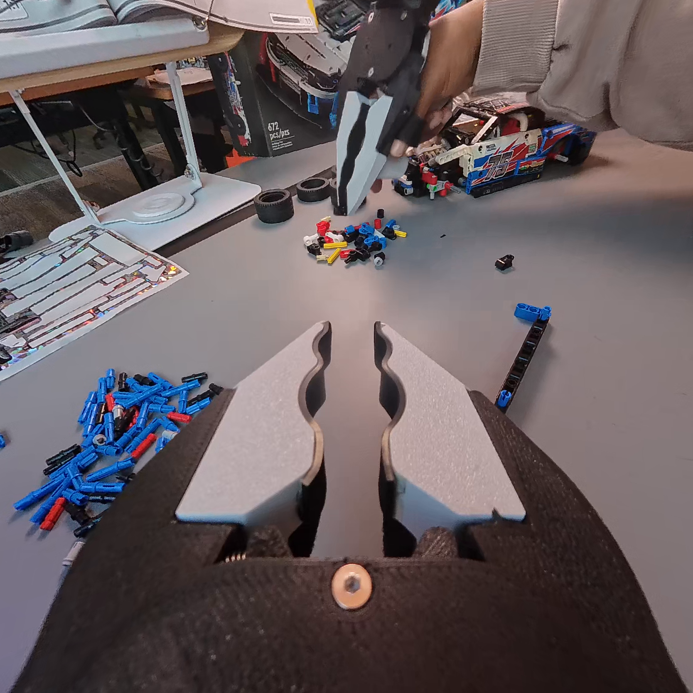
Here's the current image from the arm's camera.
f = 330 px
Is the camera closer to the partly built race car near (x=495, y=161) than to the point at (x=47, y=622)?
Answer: No.
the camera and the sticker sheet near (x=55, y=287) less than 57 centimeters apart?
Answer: Yes.
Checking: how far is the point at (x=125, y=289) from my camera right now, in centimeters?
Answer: Around 31.6 centimeters.
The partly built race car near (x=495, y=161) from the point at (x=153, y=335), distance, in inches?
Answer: Around 15.6 inches.
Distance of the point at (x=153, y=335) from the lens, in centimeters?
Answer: Around 27.3 centimeters.
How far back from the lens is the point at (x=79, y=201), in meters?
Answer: Around 0.395 meters.
